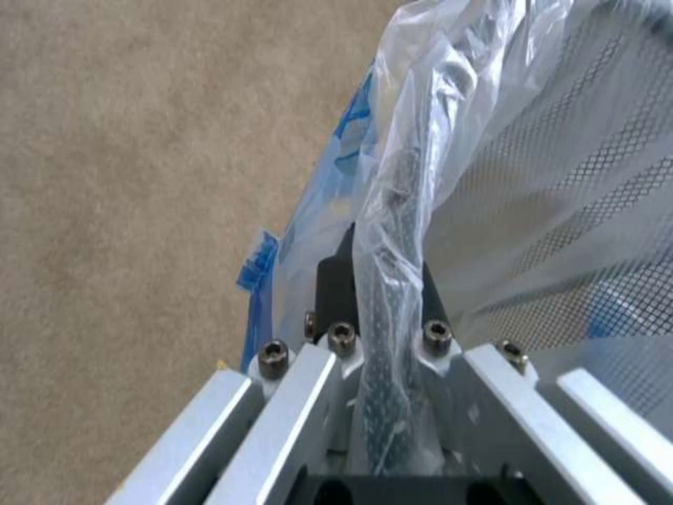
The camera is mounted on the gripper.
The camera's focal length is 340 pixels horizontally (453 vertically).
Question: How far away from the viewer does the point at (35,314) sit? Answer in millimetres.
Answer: I'd estimate 369 millimetres.

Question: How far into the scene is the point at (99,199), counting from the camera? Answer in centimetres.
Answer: The depth is 44.5 centimetres.

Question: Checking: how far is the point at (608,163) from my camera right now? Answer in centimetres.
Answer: Estimated at 19.4 centimetres.

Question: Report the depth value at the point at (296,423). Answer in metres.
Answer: Around 0.069 metres.

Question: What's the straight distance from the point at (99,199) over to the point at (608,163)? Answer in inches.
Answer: Around 20.9 inches, point to point.

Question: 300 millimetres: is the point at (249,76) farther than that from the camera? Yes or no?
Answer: Yes

